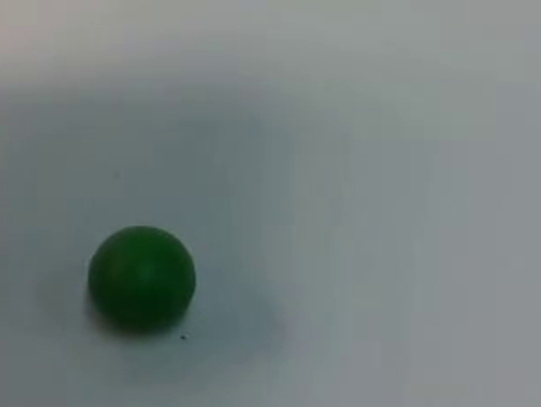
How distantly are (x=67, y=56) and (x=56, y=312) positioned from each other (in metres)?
0.162

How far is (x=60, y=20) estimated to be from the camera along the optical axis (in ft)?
1.918

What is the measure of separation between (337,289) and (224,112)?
0.394ft

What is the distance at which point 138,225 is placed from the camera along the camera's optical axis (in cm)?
49.3

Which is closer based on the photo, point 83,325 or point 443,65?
point 83,325

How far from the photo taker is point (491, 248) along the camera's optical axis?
0.492m

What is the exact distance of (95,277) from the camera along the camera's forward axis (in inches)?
17.18

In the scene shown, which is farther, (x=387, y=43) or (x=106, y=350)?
(x=387, y=43)

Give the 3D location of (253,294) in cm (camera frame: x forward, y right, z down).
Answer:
(47.0, -0.7, 4.0)

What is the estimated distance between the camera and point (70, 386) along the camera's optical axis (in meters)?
0.438

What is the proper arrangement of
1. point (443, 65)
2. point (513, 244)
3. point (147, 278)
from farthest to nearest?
point (443, 65) > point (513, 244) > point (147, 278)

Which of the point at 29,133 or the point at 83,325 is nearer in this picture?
the point at 83,325

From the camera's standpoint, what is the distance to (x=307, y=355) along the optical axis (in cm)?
45.1

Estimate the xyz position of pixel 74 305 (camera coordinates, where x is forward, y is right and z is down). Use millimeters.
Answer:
(464, -84, 44)

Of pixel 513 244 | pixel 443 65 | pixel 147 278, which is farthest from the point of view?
pixel 443 65

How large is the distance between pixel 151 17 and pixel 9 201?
14.5cm

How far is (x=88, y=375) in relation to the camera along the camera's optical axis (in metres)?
0.442

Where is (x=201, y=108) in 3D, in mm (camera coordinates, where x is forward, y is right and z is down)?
(544, -35, -48)

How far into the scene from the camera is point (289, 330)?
0.459 metres

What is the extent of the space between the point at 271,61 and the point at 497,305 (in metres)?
0.181

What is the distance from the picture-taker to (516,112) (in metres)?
0.549

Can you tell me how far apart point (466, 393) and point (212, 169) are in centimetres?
16.0

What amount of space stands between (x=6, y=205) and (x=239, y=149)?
0.371 ft
